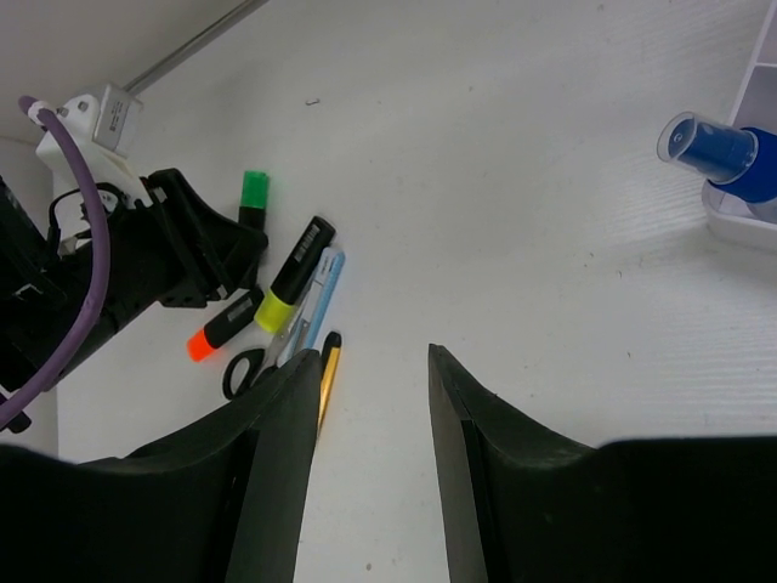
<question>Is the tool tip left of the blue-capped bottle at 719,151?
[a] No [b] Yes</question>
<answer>b</answer>
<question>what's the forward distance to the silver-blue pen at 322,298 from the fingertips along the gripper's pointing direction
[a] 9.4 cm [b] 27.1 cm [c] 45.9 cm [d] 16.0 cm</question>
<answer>d</answer>
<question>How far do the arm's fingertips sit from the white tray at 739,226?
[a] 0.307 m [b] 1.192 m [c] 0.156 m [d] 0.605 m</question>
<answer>c</answer>
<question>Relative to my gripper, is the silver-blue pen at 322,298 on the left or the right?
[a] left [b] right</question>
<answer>a</answer>
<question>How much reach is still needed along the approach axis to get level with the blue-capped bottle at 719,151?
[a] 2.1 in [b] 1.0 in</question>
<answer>a</answer>
